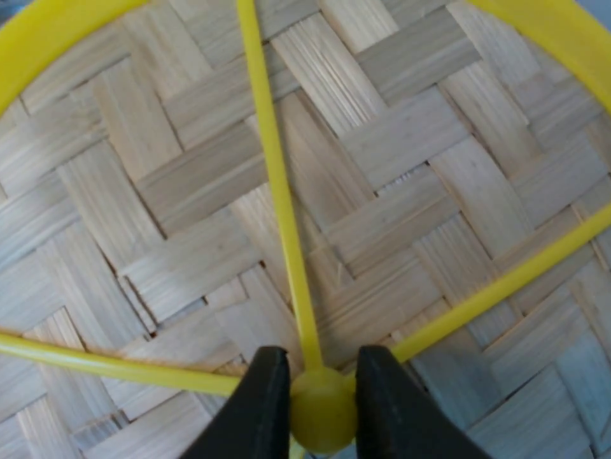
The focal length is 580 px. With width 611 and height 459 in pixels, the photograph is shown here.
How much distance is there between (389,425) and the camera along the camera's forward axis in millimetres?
85

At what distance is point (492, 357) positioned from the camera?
5.44 inches

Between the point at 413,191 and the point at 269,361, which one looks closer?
the point at 269,361

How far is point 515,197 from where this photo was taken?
0.477 ft

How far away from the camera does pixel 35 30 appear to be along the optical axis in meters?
0.14

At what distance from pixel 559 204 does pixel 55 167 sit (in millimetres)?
126

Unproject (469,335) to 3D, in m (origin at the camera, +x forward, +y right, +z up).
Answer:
(0.138, 0.039, -0.025)

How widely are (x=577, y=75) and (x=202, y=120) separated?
0.327ft

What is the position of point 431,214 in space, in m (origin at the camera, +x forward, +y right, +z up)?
(0.142, 0.031, 0.004)

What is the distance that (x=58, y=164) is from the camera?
14.1cm

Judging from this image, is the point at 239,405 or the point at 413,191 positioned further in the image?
the point at 413,191

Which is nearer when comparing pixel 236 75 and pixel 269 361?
pixel 269 361

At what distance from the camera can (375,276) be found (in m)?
0.14

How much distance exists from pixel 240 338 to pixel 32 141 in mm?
70

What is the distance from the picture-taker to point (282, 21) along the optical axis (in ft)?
0.47

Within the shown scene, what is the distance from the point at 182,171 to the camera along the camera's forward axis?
0.14 metres

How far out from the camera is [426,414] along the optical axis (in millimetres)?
87

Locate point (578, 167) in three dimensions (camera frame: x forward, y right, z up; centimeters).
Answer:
(15.1, 7.1, 1.6)

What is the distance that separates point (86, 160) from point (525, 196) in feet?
0.36

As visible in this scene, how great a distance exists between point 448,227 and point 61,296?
9.6cm

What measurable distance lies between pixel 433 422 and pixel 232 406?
0.101 feet
